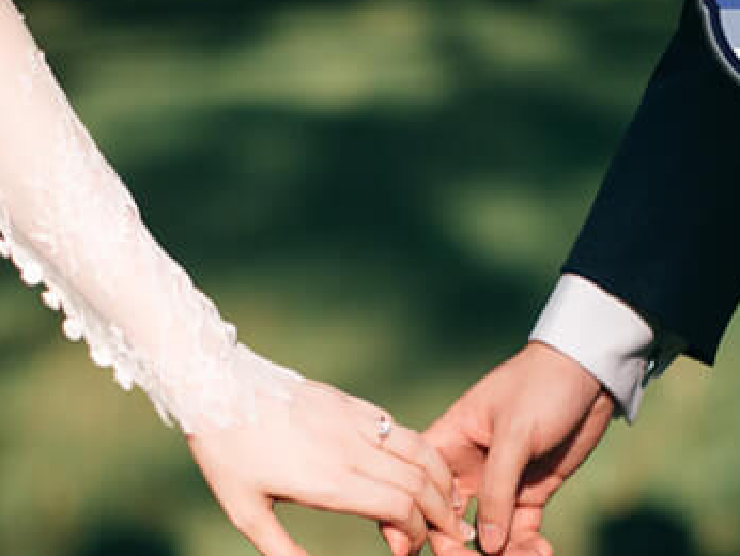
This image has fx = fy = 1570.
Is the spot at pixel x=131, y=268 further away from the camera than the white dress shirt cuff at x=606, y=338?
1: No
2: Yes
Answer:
1
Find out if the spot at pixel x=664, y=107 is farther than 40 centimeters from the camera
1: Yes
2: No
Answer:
1
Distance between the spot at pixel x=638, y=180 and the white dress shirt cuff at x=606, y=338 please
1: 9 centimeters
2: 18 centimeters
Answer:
1
